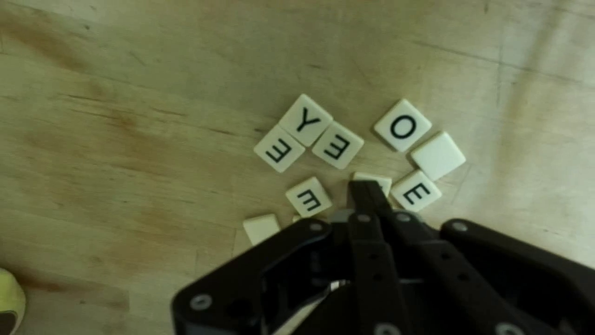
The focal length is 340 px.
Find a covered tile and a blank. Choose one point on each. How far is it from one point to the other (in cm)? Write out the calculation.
Covered tile: pixel (382, 179), depth ≈ 17.1 cm
Blank: pixel (438, 156), depth ≈ 16.2 cm
Gap in the image plane ≈ 2.7 cm
Depth gap = 17.1 - 16.2 = 0.9 cm
Distance = √(gap in the image plane² + depth gap²) = √(2.7² + 0.9²) = 2.8 cm
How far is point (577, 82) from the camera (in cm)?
14.4
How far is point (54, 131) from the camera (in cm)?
17.6
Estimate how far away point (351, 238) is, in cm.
10.9
